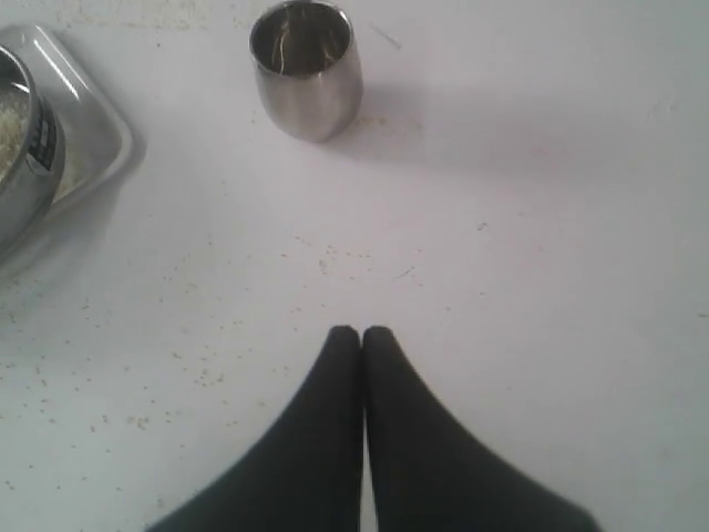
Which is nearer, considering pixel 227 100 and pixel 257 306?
pixel 257 306

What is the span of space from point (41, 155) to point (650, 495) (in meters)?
0.43

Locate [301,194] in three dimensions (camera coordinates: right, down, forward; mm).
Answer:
(-37, -35, 386)

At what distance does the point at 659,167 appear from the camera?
1.225 ft

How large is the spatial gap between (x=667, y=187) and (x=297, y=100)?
25.1 cm

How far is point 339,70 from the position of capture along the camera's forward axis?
0.34m

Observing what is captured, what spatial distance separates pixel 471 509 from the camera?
0.06 meters

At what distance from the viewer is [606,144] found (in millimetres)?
384

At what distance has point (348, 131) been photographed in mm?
404

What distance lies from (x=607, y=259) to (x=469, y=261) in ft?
0.28

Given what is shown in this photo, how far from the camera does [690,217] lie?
0.36 meters

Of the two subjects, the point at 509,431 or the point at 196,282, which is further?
the point at 196,282

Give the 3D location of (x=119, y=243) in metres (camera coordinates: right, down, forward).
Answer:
(-0.162, 0.000, 0.380)

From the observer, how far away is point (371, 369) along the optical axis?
0.337ft

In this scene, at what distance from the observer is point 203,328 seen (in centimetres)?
35.0

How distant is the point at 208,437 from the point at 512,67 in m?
0.34

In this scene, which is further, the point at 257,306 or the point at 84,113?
the point at 84,113
